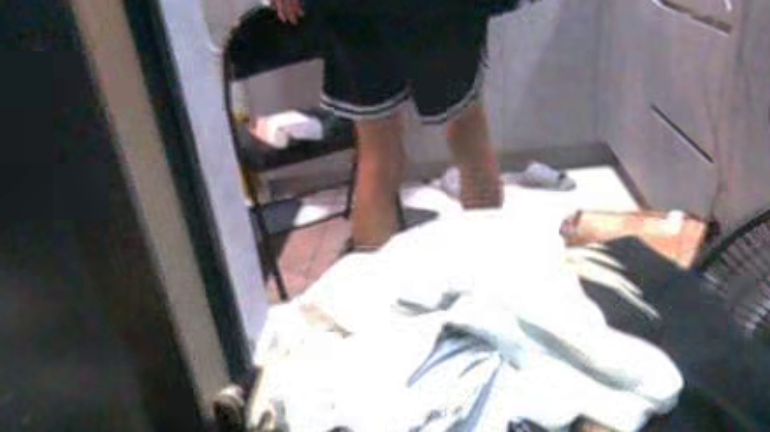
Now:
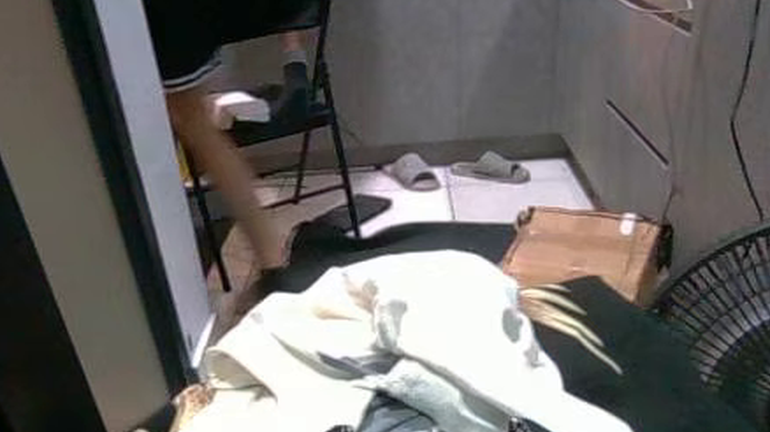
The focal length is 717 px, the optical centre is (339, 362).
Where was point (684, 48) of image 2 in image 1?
[725, 49]
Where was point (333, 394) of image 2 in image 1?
[406, 329]
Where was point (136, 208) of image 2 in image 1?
[204, 217]
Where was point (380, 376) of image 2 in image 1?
[447, 312]
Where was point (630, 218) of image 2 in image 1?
[676, 216]
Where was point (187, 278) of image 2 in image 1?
[249, 284]
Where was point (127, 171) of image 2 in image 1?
[196, 183]
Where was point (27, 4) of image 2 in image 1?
[110, 34]
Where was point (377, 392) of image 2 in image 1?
[444, 325]
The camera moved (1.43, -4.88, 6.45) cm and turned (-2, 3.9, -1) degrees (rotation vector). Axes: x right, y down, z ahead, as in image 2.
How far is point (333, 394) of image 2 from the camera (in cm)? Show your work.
Match in image 1: (406, 329)
Lens distortion: small
Without the rotation = (406, 329) rotated by (2, -3.9, 1) degrees = (358, 305)
Parallax in y = 305 - 394 = -89 px
Pixels from centre = 305 - 362 = -57 px
Depth = (focal length × move down - pixels from centre × move ahead) / parallax = (717 × (-4.88) - (-57) × 6.45) / (-89) = (-3498.96 - (-367.65)) / (-89) = -3131.31 / (-89) = 35.2 cm
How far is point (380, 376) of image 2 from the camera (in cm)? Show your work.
Match in image 1: (447, 312)
Lens distortion: small
Without the rotation = (447, 312) rotated by (2, -3.9, 1) degrees = (399, 289)
Parallax in y = 289 - 376 = -87 px
Pixels from centre = 289 - 362 = -73 px
Depth = (focal length × move down - pixels from centre × move ahead) / parallax = (717 × (-4.88) - (-73) × 6.45) / (-87) = (-3498.96 - (-470.85)) / (-87) = -3028.11 / (-87) = 34.8 cm
